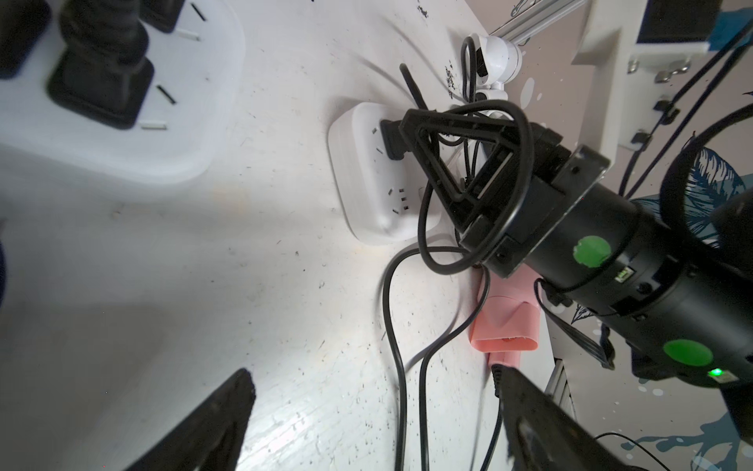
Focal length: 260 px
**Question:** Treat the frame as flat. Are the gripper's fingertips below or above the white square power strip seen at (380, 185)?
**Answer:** Below.

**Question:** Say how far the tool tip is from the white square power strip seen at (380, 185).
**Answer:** About 117 millimetres.

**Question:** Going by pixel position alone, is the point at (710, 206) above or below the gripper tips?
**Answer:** Above.

